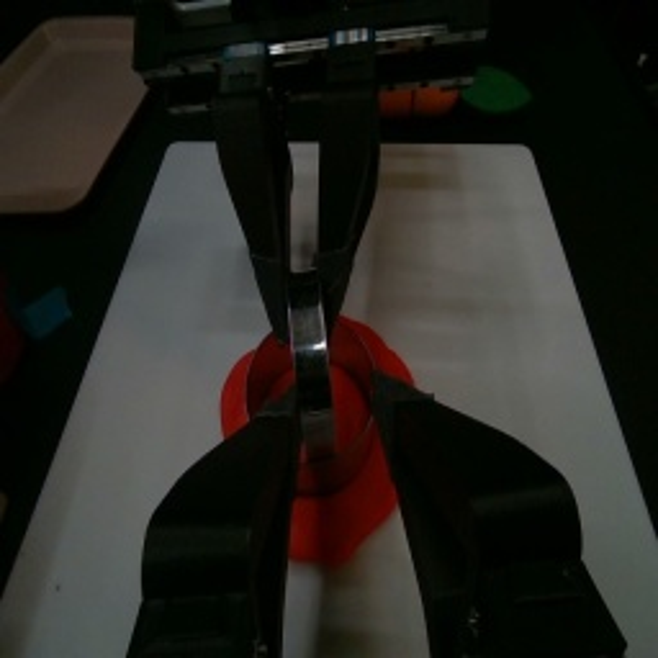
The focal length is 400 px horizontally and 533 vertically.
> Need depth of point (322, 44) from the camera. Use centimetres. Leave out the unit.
15
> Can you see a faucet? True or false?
false
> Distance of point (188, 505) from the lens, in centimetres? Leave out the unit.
8
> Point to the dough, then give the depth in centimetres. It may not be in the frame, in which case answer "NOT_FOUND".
(235, 402), 18 centimetres
